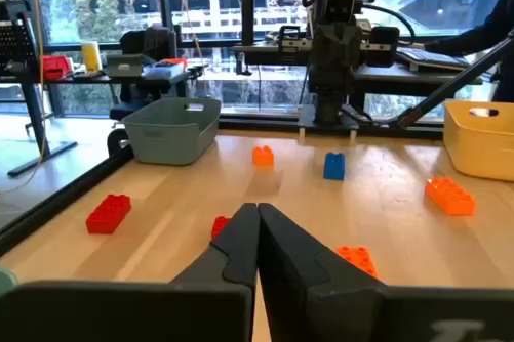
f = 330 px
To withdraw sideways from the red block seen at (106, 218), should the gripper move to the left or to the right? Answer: Right.
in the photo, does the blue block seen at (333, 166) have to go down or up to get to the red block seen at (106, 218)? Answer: Down.
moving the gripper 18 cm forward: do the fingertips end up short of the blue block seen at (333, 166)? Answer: Yep.
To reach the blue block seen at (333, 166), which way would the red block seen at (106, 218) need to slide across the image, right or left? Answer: Right.
